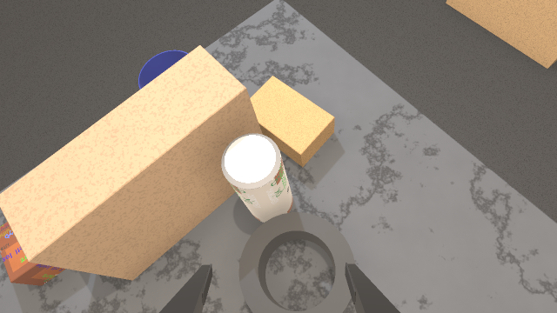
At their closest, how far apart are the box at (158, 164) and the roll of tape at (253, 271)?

3 inches

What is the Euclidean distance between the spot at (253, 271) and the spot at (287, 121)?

7 inches

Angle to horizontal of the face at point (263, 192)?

90°

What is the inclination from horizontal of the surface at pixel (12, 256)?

0°

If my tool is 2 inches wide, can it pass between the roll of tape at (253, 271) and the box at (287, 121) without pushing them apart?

yes

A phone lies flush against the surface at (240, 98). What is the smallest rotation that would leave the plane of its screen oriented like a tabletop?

89°

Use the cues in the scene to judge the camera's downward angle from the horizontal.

65°

